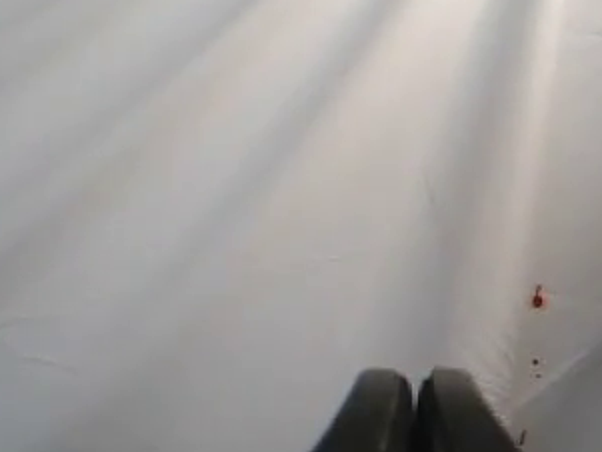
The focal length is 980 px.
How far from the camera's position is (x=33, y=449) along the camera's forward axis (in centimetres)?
100.6

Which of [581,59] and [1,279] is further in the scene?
[1,279]

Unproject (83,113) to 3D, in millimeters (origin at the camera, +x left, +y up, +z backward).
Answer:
(215, 113, -1010)

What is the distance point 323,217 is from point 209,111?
0.509 feet

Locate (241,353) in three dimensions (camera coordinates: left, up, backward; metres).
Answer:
(0.058, -0.125, -0.981)

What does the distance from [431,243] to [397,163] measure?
8.5 centimetres

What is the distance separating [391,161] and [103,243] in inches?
11.71

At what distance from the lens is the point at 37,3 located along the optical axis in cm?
102.0

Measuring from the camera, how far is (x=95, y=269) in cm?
100.5

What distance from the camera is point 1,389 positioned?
1.013 metres

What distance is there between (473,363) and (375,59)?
31.0 cm

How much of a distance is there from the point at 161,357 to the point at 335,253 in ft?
0.656

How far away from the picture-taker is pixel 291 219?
975 millimetres

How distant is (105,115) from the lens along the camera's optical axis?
3.302ft

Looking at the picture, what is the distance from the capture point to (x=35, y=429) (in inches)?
39.63

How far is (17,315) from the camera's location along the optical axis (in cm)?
101.5

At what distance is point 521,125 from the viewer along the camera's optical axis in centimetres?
93.4

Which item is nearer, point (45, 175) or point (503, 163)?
point (503, 163)

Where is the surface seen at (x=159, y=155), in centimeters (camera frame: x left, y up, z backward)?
(14.0, 7.1, -99.8)

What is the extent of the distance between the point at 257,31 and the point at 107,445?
1.420ft
